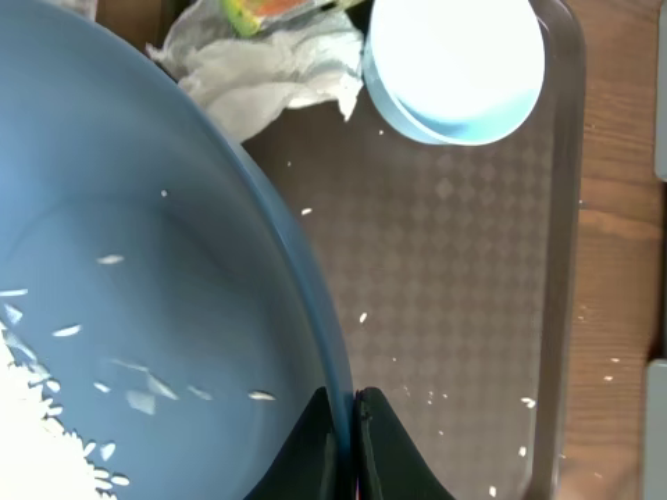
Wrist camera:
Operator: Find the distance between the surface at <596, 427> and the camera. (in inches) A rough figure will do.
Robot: 14 in.
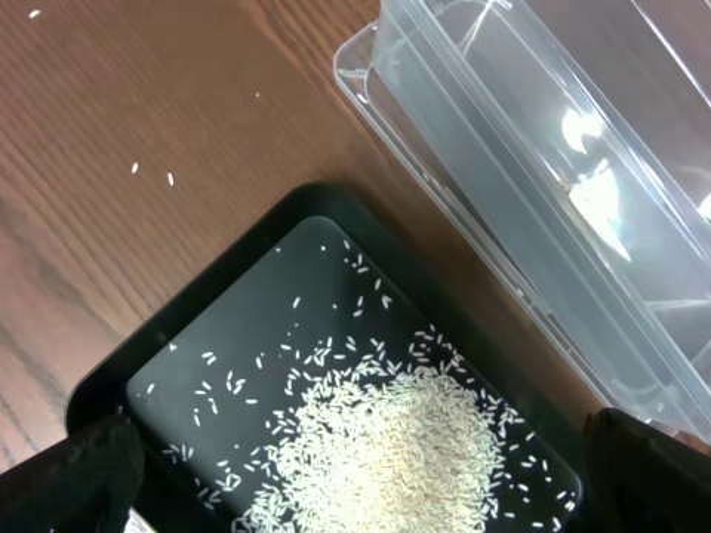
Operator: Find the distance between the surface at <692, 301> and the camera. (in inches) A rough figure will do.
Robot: 13 in.
